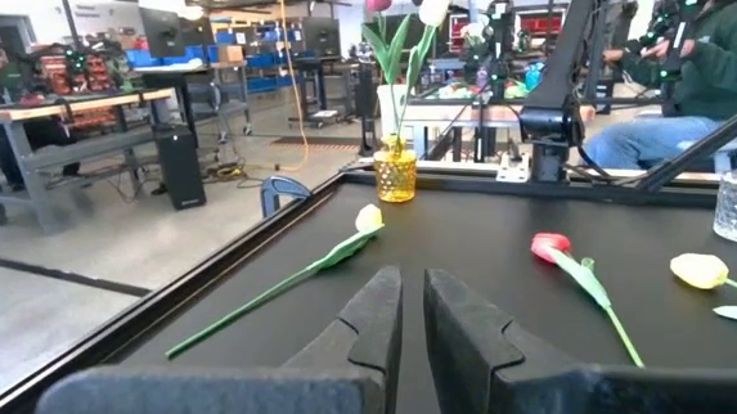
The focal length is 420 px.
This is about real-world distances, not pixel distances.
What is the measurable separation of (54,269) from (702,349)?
117.65 inches

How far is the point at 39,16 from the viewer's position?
4.190 m

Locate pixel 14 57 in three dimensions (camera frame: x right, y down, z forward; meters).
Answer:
(-2.507, -1.061, 3.009)

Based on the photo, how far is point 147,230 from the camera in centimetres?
290.9

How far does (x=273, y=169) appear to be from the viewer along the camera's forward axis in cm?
423.8

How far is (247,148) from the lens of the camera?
203.56 inches

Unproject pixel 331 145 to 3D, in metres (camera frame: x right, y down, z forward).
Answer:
(-0.445, -0.729, 5.028)

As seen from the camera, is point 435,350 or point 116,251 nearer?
point 435,350

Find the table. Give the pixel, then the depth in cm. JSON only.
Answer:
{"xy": [479, 277], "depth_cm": 45.1}

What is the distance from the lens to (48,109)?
8.959ft

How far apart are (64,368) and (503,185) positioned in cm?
61.4

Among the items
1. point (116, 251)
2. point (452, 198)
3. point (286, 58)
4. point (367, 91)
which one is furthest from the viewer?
point (286, 58)

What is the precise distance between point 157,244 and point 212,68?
7.979 feet

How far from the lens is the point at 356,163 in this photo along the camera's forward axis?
0.849 metres

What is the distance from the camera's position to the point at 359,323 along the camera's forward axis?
7.2cm

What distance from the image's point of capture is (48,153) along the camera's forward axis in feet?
9.428

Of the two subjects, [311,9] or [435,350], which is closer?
[435,350]

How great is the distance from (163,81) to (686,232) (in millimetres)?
4296
